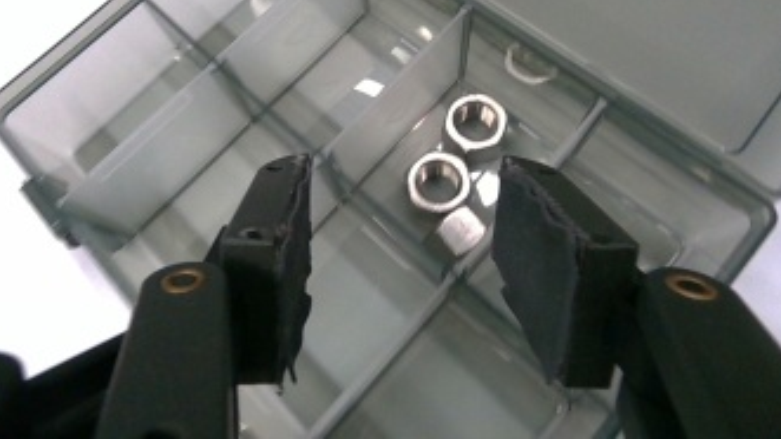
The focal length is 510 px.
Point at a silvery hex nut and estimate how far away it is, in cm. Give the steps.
Location: (440, 171)
Endpoints: (409, 181), (468, 181)
Size in pixels = 468 - 409 = 59 px
True size ~ 2.0 cm
Distance = focal length * true size / size in pixels = 510 * 2.0 / 59 = 17.3 cm
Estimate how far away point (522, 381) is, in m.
0.156
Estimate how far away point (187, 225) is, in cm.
18.9
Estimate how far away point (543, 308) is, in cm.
8.1
